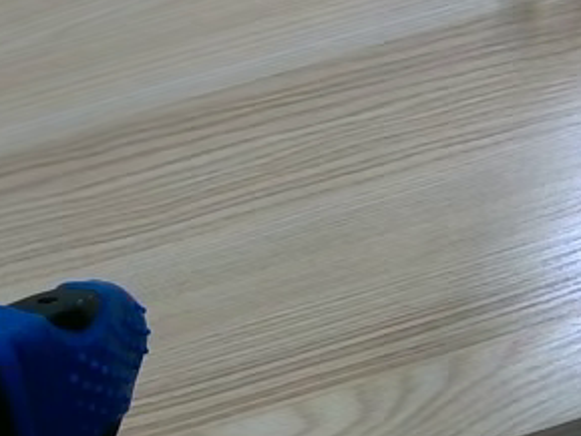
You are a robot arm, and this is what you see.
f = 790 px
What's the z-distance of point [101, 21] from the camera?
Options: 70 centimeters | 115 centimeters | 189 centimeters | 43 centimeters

43 centimeters

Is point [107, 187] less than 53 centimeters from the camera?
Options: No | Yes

Yes

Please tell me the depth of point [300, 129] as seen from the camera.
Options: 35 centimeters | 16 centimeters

35 centimeters

